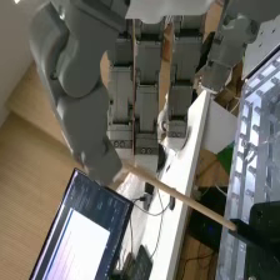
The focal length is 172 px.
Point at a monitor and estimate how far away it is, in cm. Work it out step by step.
Position in the image: (81, 231)
Opposite edges: (52, 224), (118, 250)
Apparent size = √((118 − 52)² + (250 − 224)²) = 71 px
Physical size ≈ 32.2 cm
Depth = focal length × physical size ÷ apparent size = 172 × 32.2 ÷ 71 = 78.0 cm
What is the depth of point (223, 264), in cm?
21.3
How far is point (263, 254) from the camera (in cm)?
15.6
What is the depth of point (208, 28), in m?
2.545
